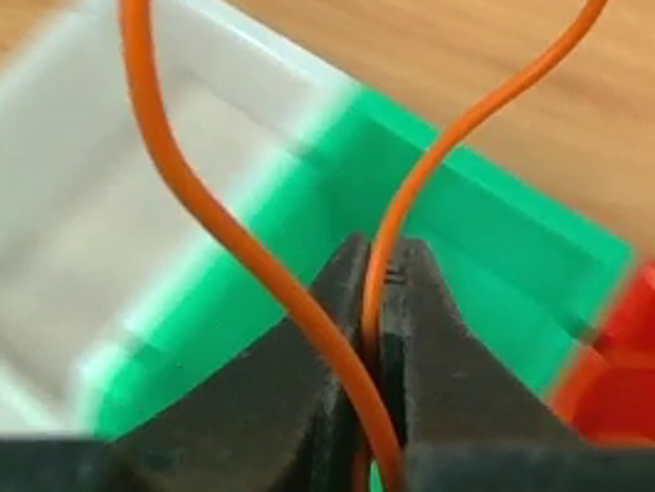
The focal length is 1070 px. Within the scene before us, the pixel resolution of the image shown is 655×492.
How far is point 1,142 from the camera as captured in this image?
1.414 feet

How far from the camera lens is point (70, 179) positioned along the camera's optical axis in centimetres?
48.1

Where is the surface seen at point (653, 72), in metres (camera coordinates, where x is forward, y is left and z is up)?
(0.463, -0.148, 0.078)

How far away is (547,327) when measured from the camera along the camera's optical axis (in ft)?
1.384

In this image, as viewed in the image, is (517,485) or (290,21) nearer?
(517,485)

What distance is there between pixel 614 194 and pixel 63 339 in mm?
238

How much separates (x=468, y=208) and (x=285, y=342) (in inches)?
11.57

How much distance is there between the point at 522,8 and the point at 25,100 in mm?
225

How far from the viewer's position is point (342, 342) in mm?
100

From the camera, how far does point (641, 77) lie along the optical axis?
1.521 ft

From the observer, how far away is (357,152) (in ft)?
1.297

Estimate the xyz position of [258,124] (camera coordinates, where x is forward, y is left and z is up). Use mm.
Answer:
(480, 30, 55)

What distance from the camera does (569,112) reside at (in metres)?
0.463

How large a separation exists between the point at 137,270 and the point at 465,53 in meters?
0.175

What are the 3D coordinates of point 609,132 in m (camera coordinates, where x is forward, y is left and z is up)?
(0.457, -0.125, 0.050)

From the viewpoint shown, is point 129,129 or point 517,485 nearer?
point 517,485

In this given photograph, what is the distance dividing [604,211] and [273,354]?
36.3 cm

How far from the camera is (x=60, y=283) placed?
468 mm

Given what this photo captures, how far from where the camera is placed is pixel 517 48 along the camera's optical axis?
0.480 m

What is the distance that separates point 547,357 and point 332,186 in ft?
0.344
